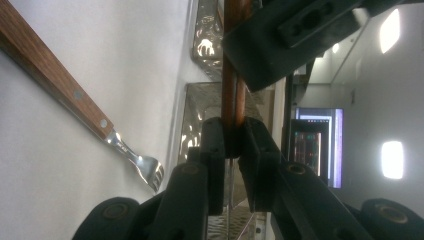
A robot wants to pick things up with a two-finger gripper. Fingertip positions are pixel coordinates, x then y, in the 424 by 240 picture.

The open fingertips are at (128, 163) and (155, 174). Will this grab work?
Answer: No

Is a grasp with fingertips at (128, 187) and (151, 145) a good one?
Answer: Yes

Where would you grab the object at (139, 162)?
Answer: [[137, 194], [148, 145]]

